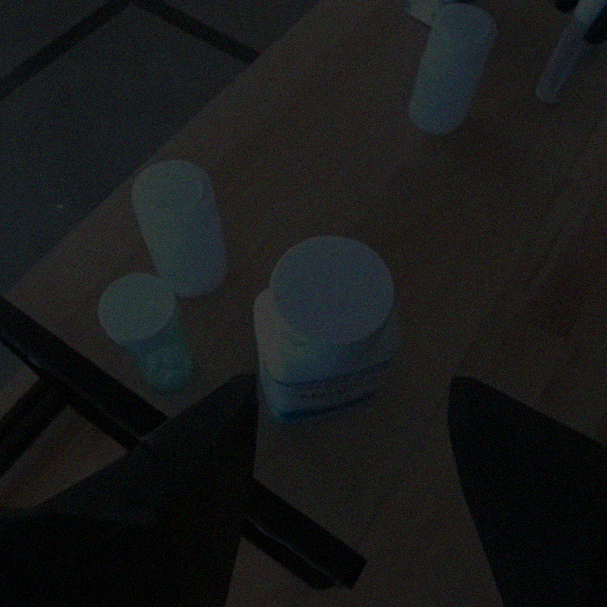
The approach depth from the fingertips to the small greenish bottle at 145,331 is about 3.0 in.
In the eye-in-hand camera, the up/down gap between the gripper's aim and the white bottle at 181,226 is 0.5 in up.
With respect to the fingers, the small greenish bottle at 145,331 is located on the left.
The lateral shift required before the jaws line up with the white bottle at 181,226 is 2.5 in left.
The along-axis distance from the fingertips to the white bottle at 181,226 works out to 4.6 in.
